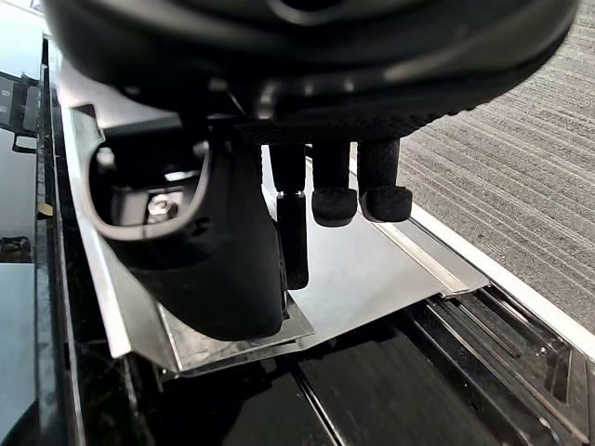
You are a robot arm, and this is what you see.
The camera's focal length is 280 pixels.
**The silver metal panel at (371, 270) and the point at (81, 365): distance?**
About 168 mm apart.

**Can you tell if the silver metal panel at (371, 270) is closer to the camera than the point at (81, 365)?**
no

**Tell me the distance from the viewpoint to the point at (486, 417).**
Its depth is about 148 mm.

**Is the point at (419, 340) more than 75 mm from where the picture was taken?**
yes

